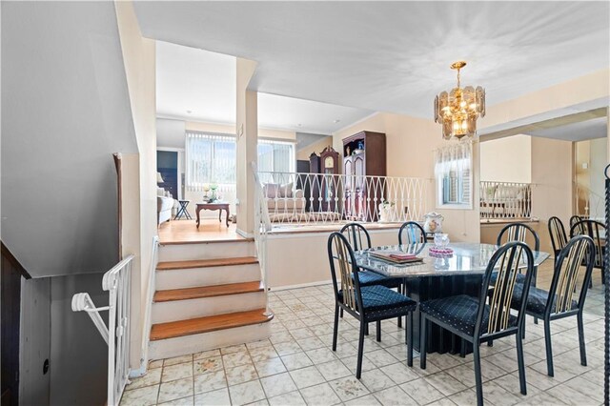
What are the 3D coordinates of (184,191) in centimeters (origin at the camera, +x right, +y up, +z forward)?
(-303, 30, 722)

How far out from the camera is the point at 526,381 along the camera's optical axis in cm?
186

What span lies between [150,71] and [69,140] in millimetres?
1288

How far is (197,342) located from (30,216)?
1547mm

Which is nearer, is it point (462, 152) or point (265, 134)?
point (462, 152)

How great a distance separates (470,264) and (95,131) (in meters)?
2.59

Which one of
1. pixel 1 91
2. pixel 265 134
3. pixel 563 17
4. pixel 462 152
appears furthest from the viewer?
pixel 265 134

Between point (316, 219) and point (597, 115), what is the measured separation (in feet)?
12.7

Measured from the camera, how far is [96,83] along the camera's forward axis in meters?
1.50

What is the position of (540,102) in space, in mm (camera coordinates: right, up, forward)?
(2825, 1204, 3439)

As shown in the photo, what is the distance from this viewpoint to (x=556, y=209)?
18.8ft

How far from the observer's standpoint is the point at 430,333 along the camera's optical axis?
87.2 inches

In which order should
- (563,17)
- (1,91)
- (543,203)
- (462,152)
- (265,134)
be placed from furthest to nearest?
(265,134)
(543,203)
(462,152)
(563,17)
(1,91)

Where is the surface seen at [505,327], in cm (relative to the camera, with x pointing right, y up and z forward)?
(122, -75, 174)

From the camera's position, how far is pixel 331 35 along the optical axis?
2373mm

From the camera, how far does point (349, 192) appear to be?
668cm

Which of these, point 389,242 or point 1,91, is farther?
point 389,242

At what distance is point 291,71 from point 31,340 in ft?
11.4

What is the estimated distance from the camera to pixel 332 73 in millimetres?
3113

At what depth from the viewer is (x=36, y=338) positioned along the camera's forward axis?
258 cm

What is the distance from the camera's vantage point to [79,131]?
1.69 metres

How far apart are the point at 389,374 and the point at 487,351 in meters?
0.90

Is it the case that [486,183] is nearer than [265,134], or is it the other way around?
[486,183]
